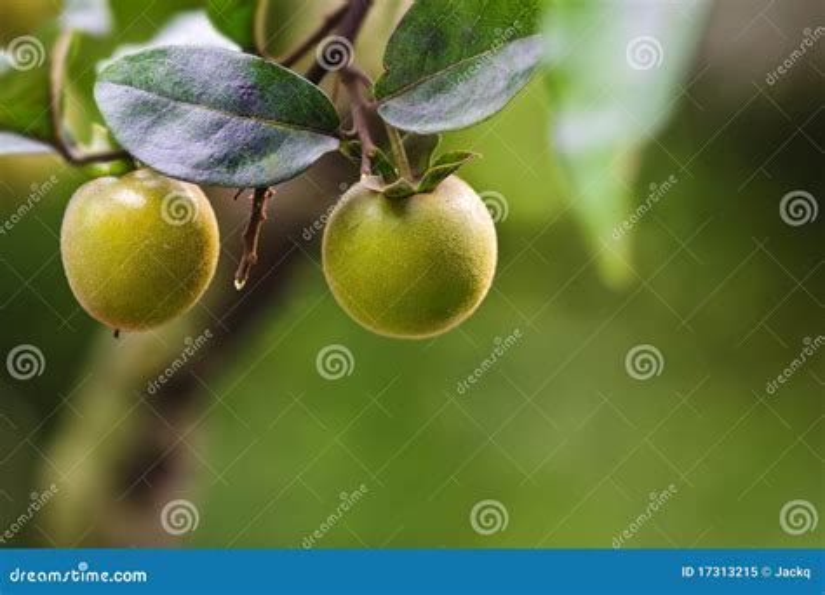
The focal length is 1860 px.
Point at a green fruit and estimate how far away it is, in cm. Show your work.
Pixel: (409, 258)
Edges: (324, 265), (495, 251)
Size in the image = sqrt((495 - 324)^2 + (265 - 251)^2) = 172 px
Real size ≈ 5.0 cm
Distance from the camera = focal length * real size / size in the image = 1860 * 5.0 / 172 = 54.1 cm
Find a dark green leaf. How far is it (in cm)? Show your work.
Pixel: (216, 115)
Edges: (96, 93), (336, 138)
Size in the image = sqrt((336 - 96)^2 + (138 - 93)^2) = 244 px
Real size ≈ 6.9 cm
Distance from the camera = focal length * real size / size in the image = 1860 * 6.9 / 244 = 52.6 cm
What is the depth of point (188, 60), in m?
0.53
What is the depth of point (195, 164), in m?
0.52
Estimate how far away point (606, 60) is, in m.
0.73
